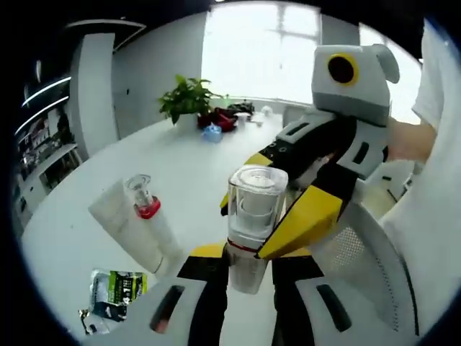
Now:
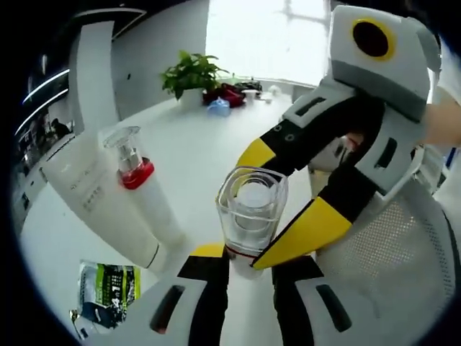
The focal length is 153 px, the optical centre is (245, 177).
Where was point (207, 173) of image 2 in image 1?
[200, 199]
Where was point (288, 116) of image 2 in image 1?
moved
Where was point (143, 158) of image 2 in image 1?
[153, 197]
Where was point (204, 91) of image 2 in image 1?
[199, 114]
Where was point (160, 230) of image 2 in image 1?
[164, 245]
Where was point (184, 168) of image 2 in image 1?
[180, 194]
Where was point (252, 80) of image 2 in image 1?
[245, 101]
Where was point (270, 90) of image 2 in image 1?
[262, 111]
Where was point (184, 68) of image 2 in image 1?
[180, 93]
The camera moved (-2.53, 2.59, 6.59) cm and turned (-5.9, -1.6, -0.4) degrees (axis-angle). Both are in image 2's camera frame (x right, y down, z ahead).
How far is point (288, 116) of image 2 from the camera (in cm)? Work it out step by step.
Same point in image 1: it moved, so can't triangulate
Depth ~ 9.0 cm
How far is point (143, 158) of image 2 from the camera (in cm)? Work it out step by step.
Same point in image 1: (153, 197)
Lens distortion: too large to triangulate
Depth ~ 12.6 cm
